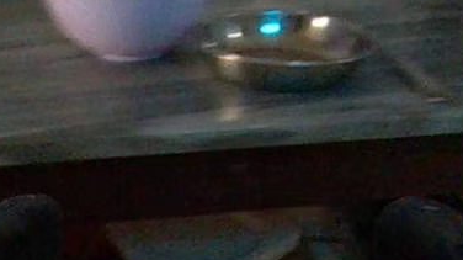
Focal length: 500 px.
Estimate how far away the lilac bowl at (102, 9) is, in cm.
39.6
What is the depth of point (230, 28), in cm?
41.1
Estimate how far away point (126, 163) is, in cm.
31.5
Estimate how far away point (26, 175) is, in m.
0.310
